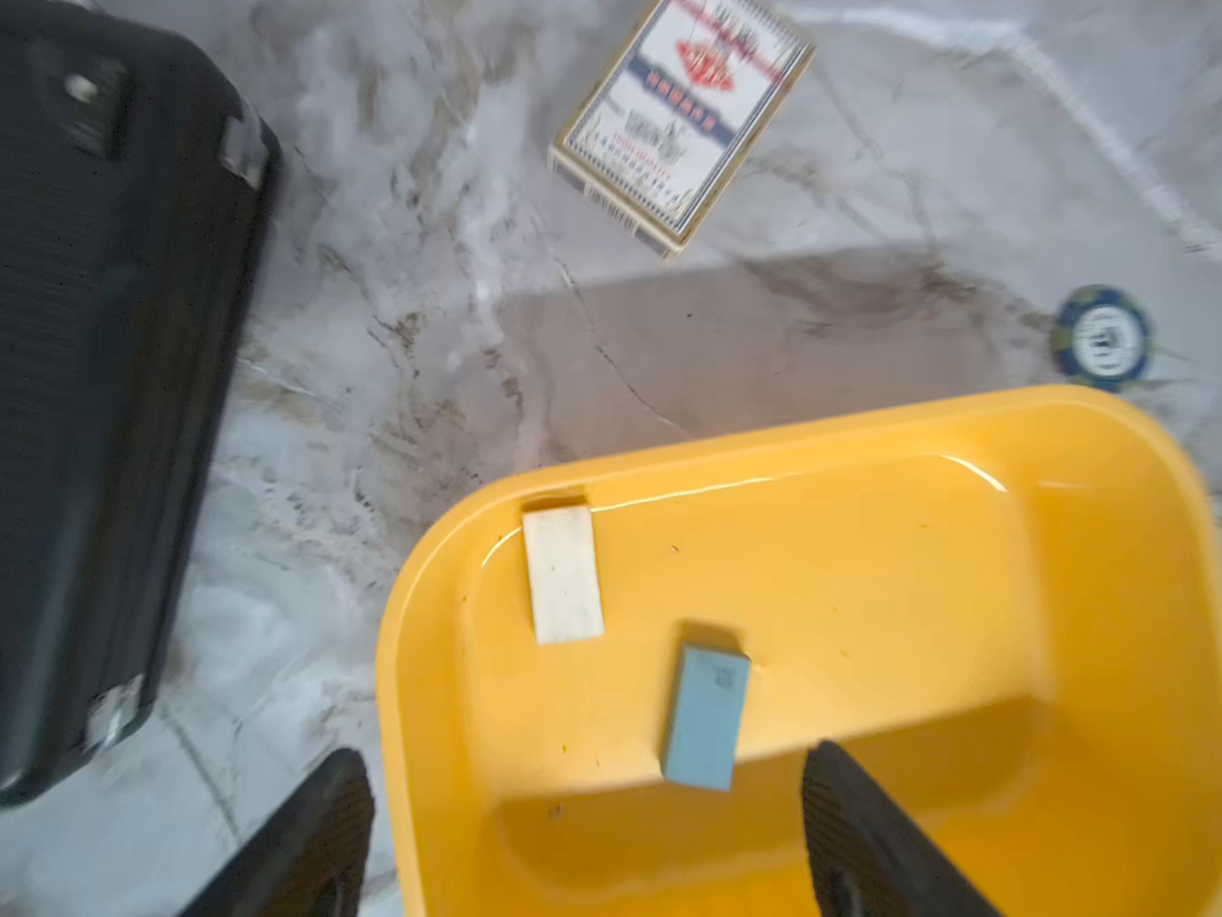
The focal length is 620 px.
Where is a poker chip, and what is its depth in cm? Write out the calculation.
Location: (1103, 336)
Endpoints: (1054, 321), (1151, 351)
Span in the image = sqrt((1151 - 1054)^2 + (351 - 321)^2) = 102 px
True span: about 4.2 cm
Depth = focal length * true span / span in the image = 620 * 4.2 / 102 = 25.5 cm
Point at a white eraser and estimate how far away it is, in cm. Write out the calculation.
Location: (561, 575)
Endpoints: (528, 578), (597, 570)
Span in the image = sqrt((597 - 528)^2 + (578 - 570)^2) = 69 px
True span: about 2.4 cm
Depth = focal length * true span / span in the image = 620 * 2.4 / 69 = 21.6 cm
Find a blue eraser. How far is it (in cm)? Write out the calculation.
Location: (708, 716)
Endpoints: (670, 710), (741, 722)
Span in the image = sqrt((741 - 670)^2 + (722 - 710)^2) = 72 px
True span: about 2.6 cm
Depth = focal length * true span / span in the image = 620 * 2.6 / 72 = 22.4 cm
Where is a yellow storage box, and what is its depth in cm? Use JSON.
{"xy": [905, 618], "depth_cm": 23.2}
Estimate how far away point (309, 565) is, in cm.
22.4
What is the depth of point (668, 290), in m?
0.233
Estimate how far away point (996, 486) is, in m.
0.234
